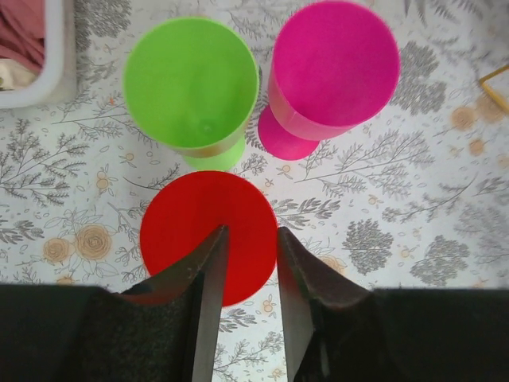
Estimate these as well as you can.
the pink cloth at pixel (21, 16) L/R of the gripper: left
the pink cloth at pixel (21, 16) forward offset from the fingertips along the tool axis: 0.183 m
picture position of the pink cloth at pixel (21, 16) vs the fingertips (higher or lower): higher
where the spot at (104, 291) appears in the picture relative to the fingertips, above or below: below
